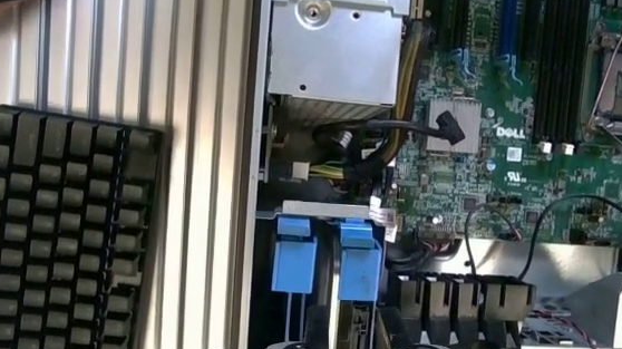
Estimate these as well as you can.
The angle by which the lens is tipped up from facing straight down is 4°.
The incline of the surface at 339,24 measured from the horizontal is 1°.
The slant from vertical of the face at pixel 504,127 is 88°.
